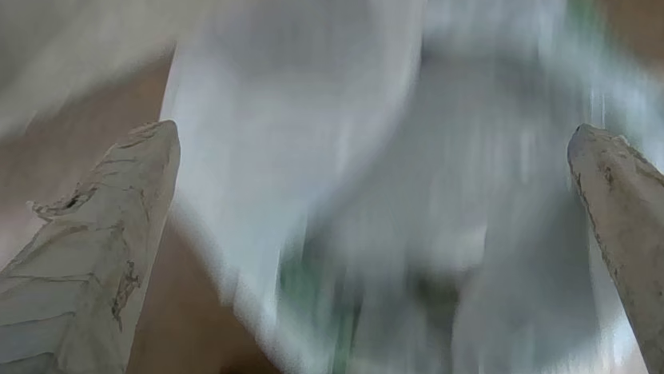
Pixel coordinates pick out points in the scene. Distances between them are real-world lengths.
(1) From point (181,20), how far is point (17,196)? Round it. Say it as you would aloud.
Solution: Thirty-three centimetres.
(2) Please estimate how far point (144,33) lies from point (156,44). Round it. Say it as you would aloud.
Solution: Two centimetres.
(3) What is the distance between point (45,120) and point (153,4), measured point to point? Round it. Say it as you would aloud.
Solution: Twenty-one centimetres.
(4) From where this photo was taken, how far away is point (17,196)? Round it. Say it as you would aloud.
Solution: Sixty-seven centimetres.
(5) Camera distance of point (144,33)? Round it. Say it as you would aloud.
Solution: Fifty-seven centimetres.
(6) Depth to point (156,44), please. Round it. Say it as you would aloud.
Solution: Fifty-seven centimetres.
